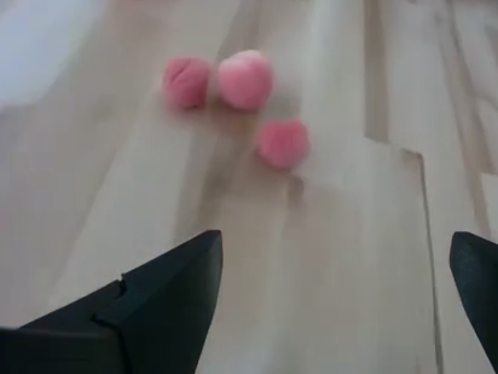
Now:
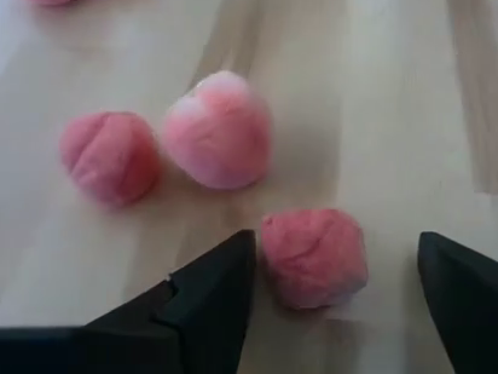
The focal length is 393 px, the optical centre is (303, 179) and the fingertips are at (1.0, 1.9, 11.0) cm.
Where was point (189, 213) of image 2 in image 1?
[221, 119]
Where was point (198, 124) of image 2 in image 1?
[242, 73]
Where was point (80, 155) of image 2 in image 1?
[176, 77]
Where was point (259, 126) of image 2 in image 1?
[269, 80]
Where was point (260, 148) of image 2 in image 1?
[267, 91]
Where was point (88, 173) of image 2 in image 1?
[179, 87]
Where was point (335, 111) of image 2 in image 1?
[299, 85]
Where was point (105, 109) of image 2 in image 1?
[186, 56]
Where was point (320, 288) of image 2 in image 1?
[288, 155]
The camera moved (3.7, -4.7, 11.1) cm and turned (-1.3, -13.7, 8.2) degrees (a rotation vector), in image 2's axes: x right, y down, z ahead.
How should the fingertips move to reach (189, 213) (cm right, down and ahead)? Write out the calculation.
Match in image 1: (221, 119)
Lens distortion: small
Without the rotation = (221, 119) rotated by (1.3, 13.7, -8.2) degrees = (308, 117)
Shift in x = 308 - 189 = 119 px
Pixels from centre = 308 - 303 = 5 px
Depth = (focal length * move right - pixels from centre * move ahead) / shift = (393 * 3.7 - 5 * 11.1) / 119 = (1454.1 - 55.5) / 119 = 1398.6 / 119 = 11.8 cm
Right of the camera = (x - centre x) * depth / focal length = (189 - 303) * 11.8 / 393 = -3.4 cm
Down from the camera = (y - centre y) * depth / focal length = (213 - 179) * 11.8 / 393 = 1.0 cm
From the fingertips = (right, down, depth) - fingertips = (-3.4, 1.0, 11.8) - (1.0, 1.9, 11.0) = (-4.4, -0.9, 0.8) cm
Between the fingers? maybe
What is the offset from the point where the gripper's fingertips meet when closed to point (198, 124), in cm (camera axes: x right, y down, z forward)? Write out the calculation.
Match in image 1: (242, 73)
Lens distortion: small
Without the rotation = (242, 73) rotated by (1.3, 13.7, -8.2) degrees = (321, 68)
Shift in x = 321 - 198 = 123 px
Pixels from centre = 321 - 303 = 18 px
Depth = (focal length * move right - pixels from centre * move ahead) / shift = (393 * 3.7 - 18 * 11.1) / 123 = (1454.1 - 199.8) / 123 = 1254.3 / 123 = 10.2 cm
Right of the camera = (x - centre x) * depth / focal length = (198 - 303) * 10.2 / 393 = -2.7 cm
Down from the camera = (y - centre y) * depth / focal length = (124 - 179) * 10.2 / 393 = -1.4 cm
From the fingertips = (right, down, depth) - fingertips = (-2.7, -1.4, 10.2) - (1.0, 1.9, 11.0) = (-3.7, -3.3, -0.8) cm
Between the fingers? no
